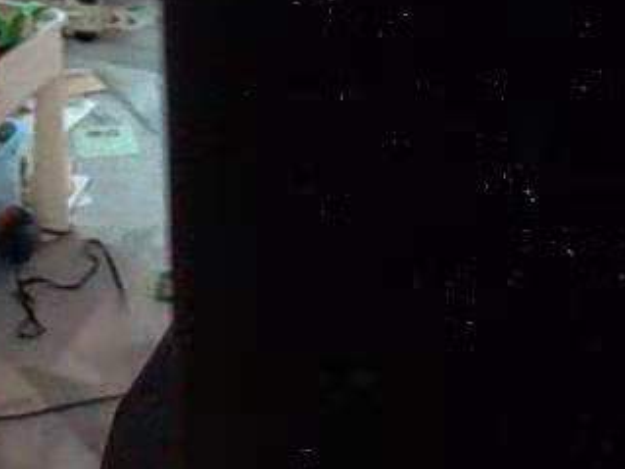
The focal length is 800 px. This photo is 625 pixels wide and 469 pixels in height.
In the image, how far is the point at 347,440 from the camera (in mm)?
58

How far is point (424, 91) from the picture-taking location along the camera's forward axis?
1.82 inches

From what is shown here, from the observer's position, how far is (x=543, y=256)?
5.2 cm

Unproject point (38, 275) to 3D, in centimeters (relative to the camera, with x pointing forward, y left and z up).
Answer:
(127.5, 44.9, -6.7)

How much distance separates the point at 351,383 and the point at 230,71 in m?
0.024

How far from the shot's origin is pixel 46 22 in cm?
116.0

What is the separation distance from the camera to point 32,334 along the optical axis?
117.0cm

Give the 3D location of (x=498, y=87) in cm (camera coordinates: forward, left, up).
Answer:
(4.7, -1.1, 0.9)

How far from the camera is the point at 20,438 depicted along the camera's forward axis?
1.019 metres

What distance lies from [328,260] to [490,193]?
1.1cm

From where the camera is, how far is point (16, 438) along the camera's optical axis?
1018 millimetres

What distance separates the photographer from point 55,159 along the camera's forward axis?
1.292 metres

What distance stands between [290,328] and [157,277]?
128.4 cm

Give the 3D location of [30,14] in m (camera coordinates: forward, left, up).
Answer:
(1.101, 0.408, 0.317)

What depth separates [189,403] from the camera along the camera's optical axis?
0.054m
